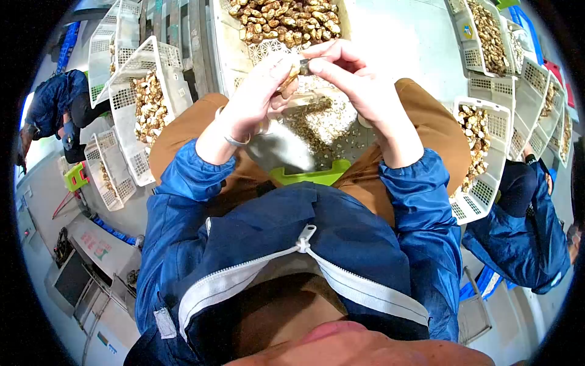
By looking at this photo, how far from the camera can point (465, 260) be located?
47.35 inches

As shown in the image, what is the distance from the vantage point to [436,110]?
30.7cm

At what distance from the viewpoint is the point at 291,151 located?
82.0 cm

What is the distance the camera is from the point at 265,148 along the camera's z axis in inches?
32.33

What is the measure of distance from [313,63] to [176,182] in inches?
10.33

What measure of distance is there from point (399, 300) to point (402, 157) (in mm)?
182

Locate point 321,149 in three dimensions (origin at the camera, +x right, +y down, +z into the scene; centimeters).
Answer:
(7.9, -14.7, 79.4)

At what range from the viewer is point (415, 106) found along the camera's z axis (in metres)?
0.342

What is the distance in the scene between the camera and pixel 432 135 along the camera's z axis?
10.25 inches

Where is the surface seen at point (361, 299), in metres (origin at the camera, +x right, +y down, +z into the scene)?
(0.034, 0.067, 0.090)

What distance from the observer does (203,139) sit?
0.775ft

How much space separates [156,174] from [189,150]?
0.171 metres

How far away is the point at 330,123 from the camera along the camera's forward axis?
2.415ft

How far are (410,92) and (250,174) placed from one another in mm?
452

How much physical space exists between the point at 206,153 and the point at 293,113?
0.556m

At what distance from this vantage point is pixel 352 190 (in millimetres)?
400

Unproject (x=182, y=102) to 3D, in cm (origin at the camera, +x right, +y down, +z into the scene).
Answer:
(-39.6, -26.7, 47.6)
